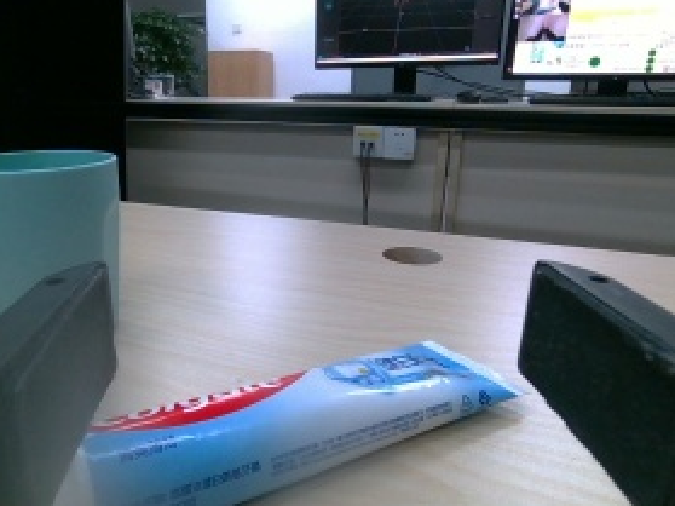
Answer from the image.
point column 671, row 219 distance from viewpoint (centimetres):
137
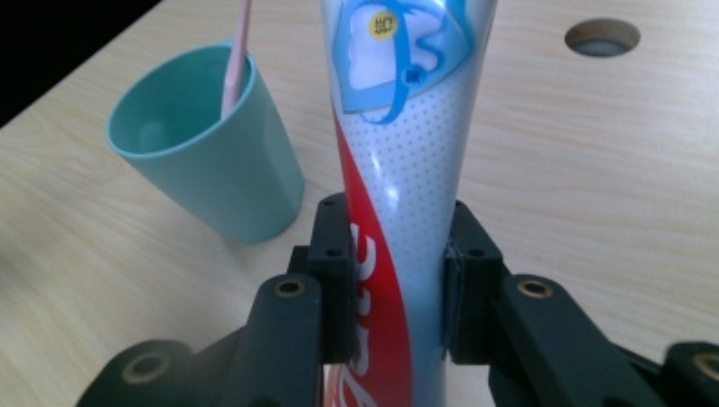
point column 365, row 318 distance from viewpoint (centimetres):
8
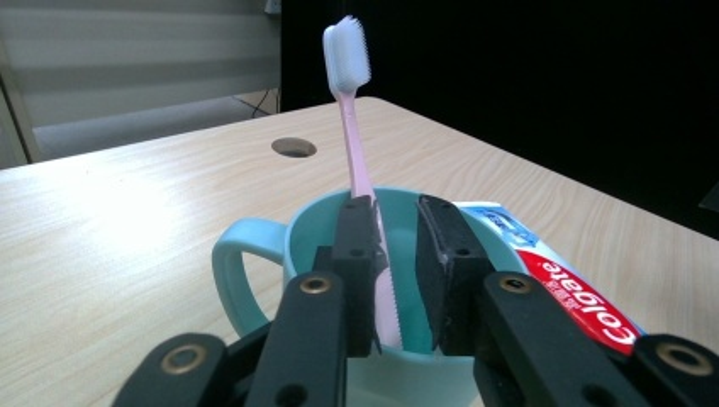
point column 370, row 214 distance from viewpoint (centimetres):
9
